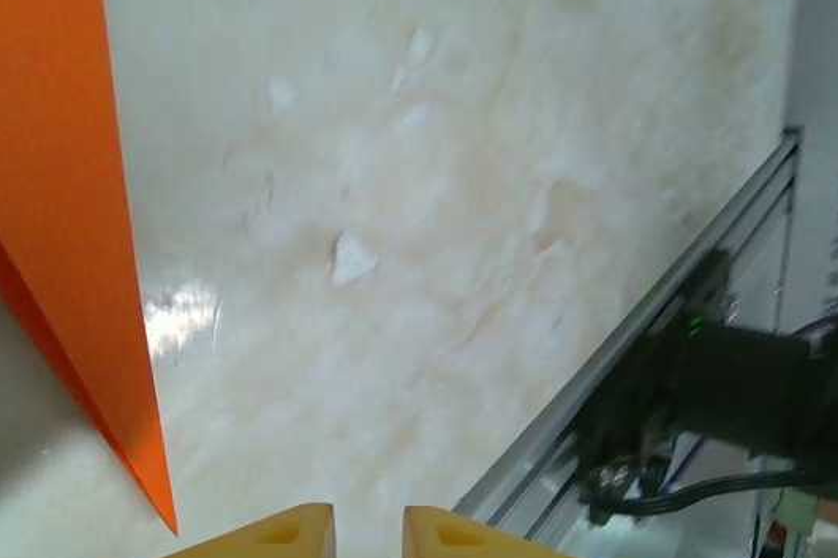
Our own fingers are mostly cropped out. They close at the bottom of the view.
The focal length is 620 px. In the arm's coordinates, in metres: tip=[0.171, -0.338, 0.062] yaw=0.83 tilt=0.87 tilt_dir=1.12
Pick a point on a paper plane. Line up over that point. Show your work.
Paper plane: pixel (27, 162)
Going straight down, the gripper lands at: (183, 438)
Offset right in the image ≈ -0.024 m
Offset up in the image ≈ 0.055 m
Image right, in the arm's axes = (cos(yaw), sin(yaw)) = (cos(0.83), sin(0.83)) = (0.675, 0.738)
Image up, in the arm's axes = (-sin(yaw), cos(yaw)) = (-0.738, 0.675)
Move = offset right · image right + offset up · image up = -0.024 · (0.675, 0.738) + 0.055 · (-0.738, 0.675) = (-0.057, 0.019) m
Target = tip + move = (0.171, -0.338) + (-0.057, 0.019) = (0.114, -0.319) m
Length of the move = √((-0.057)² + 0.019²) = 0.060 m
Lined up before the move (within 0.02 m)? 0.060 ≥ 0.02, so no
